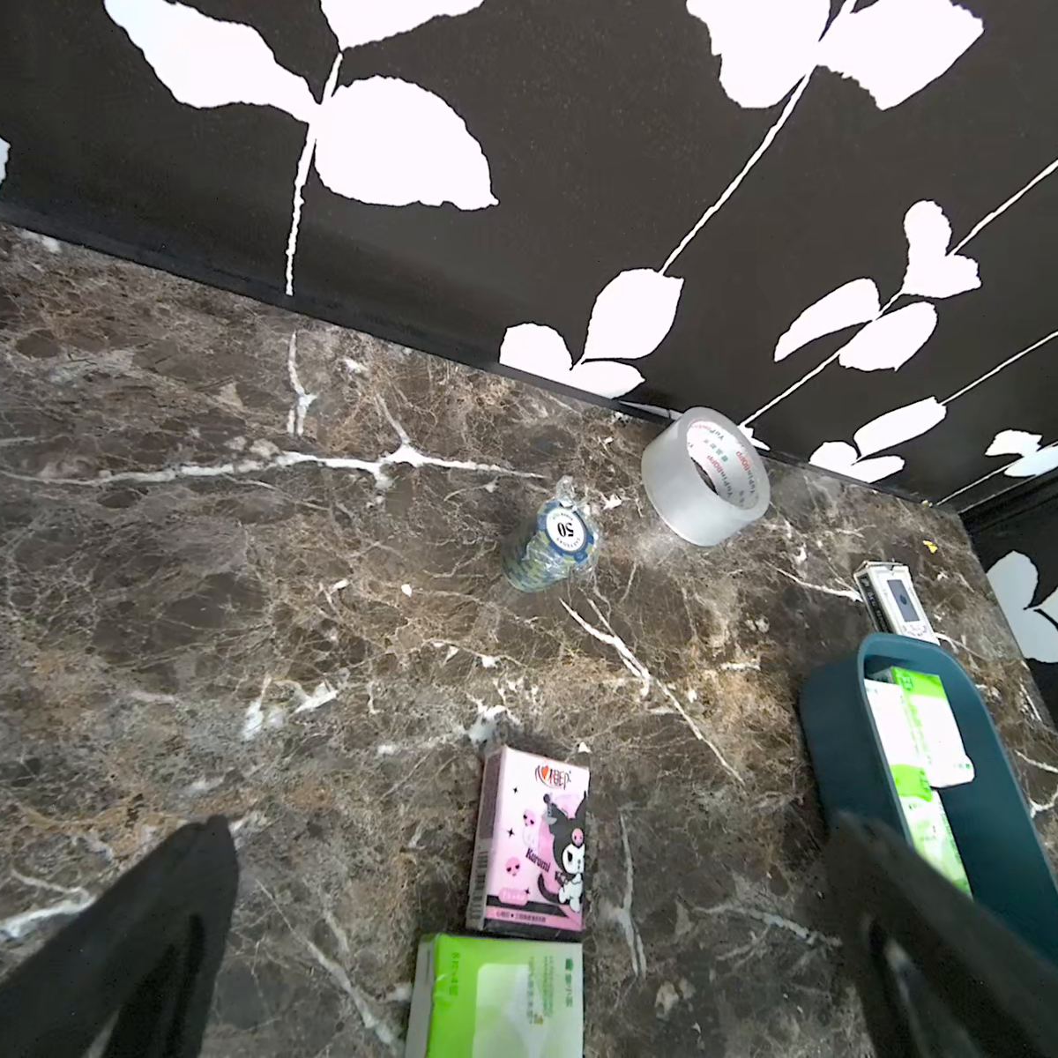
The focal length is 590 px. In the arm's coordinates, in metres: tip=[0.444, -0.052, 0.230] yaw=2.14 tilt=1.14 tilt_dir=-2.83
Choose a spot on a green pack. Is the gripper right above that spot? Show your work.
Green pack: pixel (495, 997)
Where the gripper would land: (290, 910)
Offset right in the image ≈ 0.083 m
Offset up in the image ≈ -0.028 m
Image right, in the arm's axes = (cos(yaw), sin(yaw)) = (cos(2.14), sin(2.14)) = (-0.539, 0.842)
Image up, in the arm's axes = (-sin(yaw), cos(yaw)) = (-0.842, -0.539)
Move = offset right · image right + offset up · image up = 0.083 · (-0.539, 0.842) + (-0.028) · (-0.842, -0.539) = (-0.021, 0.085) m
Target = tip + move = (0.444, -0.052) + (-0.021, 0.085) = (0.423, 0.033) m
Length of the move = √((-0.021)² + 0.085²) = 0.088 m
Lined up (within 0.02 m)? 0.088 ≥ 0.02, so no
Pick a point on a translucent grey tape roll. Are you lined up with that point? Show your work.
Translucent grey tape roll: pixel (701, 504)
Where the gripper would land: (290, 910)
Offset right in the image ≈ 0.237 m
Offset up in the image ≈ 0.251 m
Image right, in the arm's axes = (cos(yaw), sin(yaw)) = (cos(2.14), sin(2.14)) = (-0.539, 0.842)
Image up, in the arm's axes = (-sin(yaw), cos(yaw)) = (-0.842, -0.539)
Move = offset right · image right + offset up · image up = 0.237 · (-0.539, 0.842) + 0.251 · (-0.842, -0.539) = (-0.339, 0.064) m
Target = tip + move = (0.444, -0.052) + (-0.339, 0.064) = (0.105, 0.012) m
Length of the move = √((-0.339)² + 0.064²) = 0.345 m
Lined up (within 0.02 m)? 0.345 ≥ 0.02, so no
